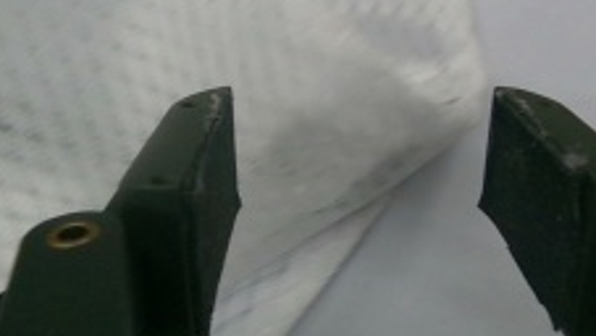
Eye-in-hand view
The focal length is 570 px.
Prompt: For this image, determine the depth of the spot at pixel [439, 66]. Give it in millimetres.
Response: 171mm

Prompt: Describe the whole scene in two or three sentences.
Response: Two dark gripper fingers reach in from the left and right sides of the view, with a gap between them. Behind them, a pale, textured piece of material that looks like cloth lies on a plain light grey surface, with one corner pointing to the right. The picture is slightly blurry.

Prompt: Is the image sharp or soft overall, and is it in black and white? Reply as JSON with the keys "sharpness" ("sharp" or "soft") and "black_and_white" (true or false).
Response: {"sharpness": "soft", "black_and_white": false}

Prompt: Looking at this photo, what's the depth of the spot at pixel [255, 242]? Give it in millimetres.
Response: 157mm

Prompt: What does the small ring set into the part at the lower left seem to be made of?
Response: Brass-coloured metal

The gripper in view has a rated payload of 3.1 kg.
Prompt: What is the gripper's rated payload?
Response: 3.1 kg

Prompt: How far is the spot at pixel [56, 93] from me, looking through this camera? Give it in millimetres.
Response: 183mm

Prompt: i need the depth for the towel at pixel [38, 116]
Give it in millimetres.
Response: 181mm

